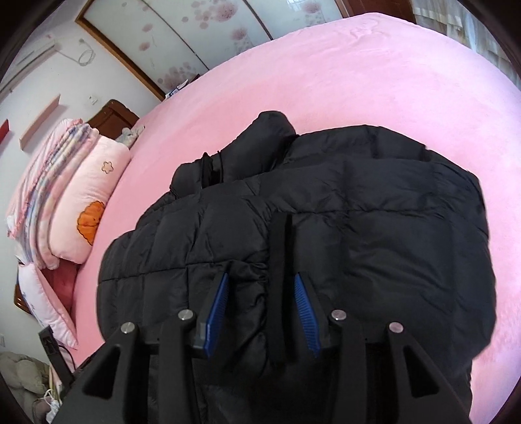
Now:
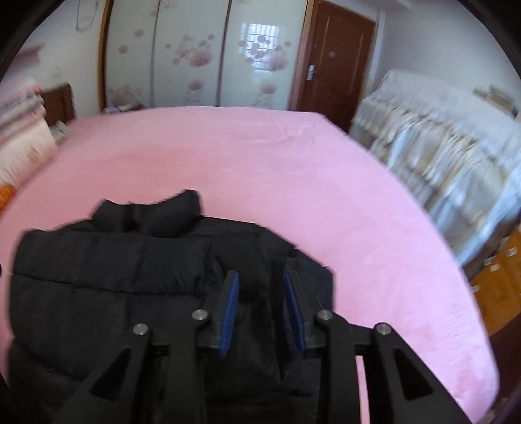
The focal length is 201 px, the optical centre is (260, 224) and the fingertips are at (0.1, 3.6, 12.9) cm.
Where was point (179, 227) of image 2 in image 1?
[269, 156]
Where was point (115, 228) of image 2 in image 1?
[195, 188]
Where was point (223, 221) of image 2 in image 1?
[325, 133]
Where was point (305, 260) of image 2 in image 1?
[441, 165]
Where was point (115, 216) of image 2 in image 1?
[191, 176]
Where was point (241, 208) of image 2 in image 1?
[341, 114]
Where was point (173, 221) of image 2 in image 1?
[258, 153]
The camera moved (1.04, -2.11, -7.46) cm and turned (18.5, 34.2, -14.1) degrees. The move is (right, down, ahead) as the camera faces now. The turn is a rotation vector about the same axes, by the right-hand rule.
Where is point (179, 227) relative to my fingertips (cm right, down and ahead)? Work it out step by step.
In image 1: (269, 156)
Lens distortion: too large to triangulate
Estimated depth: about 26.9 cm
Right of the camera: about -11.5 cm
Down from the camera: about 0.3 cm
From the fingertips = (right, down, depth) - fingertips = (-11.5, 0.3, 26.9) - (0.1, 3.6, 12.9) = (-11.6, -3.3, 14.0) cm
Between the fingers? no
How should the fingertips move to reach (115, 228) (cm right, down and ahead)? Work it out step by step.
In image 1: (195, 188)
Lens distortion: too large to triangulate
Estimated depth: about 24.5 cm
Right of the camera: about -22.0 cm
Down from the camera: about 0.5 cm
From the fingertips = (right, down, depth) - fingertips = (-22.0, 0.5, 24.5) - (0.1, 3.6, 12.9) = (-22.1, -3.1, 11.6) cm
Between the fingers? no
